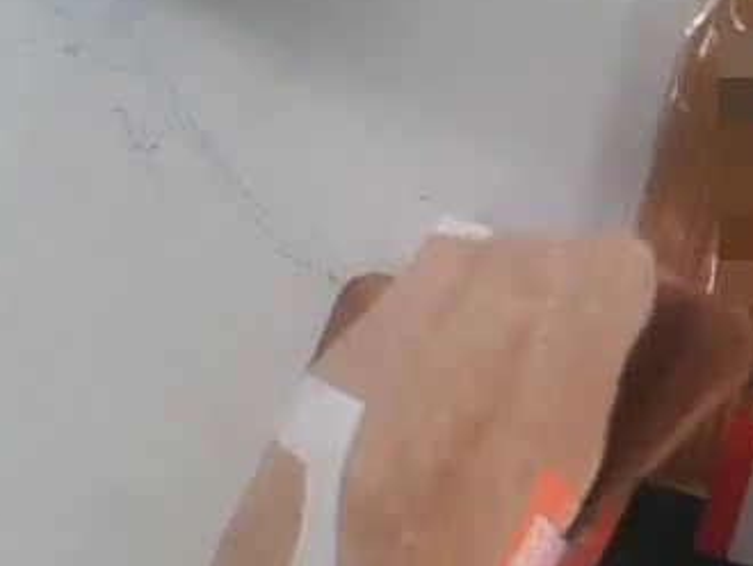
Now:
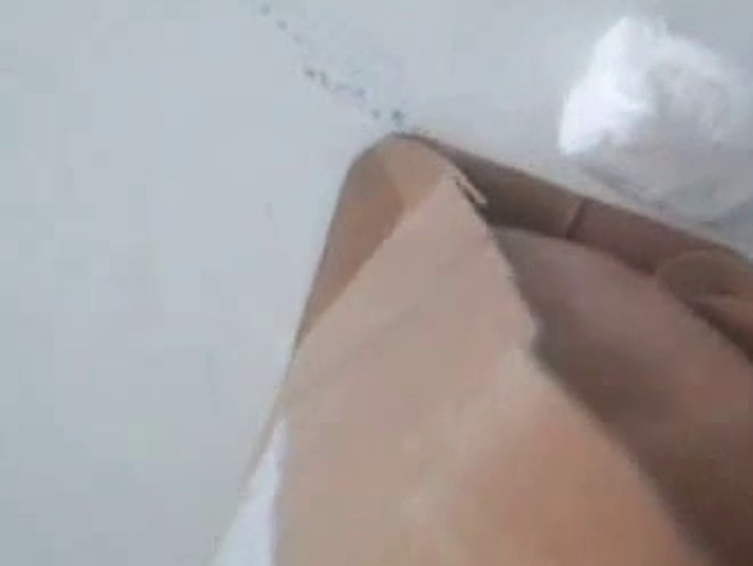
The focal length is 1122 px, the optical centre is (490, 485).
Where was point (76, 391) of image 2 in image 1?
[138, 468]
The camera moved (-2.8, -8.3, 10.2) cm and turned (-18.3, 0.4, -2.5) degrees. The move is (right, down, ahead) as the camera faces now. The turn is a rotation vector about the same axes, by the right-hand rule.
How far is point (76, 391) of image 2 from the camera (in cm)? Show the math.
Same point in image 1: (138, 468)
Lens distortion: small
Corrected for the turn = (138, 468) rotated by (18.3, -0.4, 2.5) degrees = (117, 78)
Disparity in y = 78 - 391 = -313 px
Pixels from centre = 78 - 485 = -407 px
Depth = (focal length * move down - pixels from centre * move ahead) / disparity = (1122 * (-8.3) - (-407) * 10.2) / (-313) = (-9312.6 - (-4151.4)) / (-313) = -5161.2 / (-313) = 16.5 cm
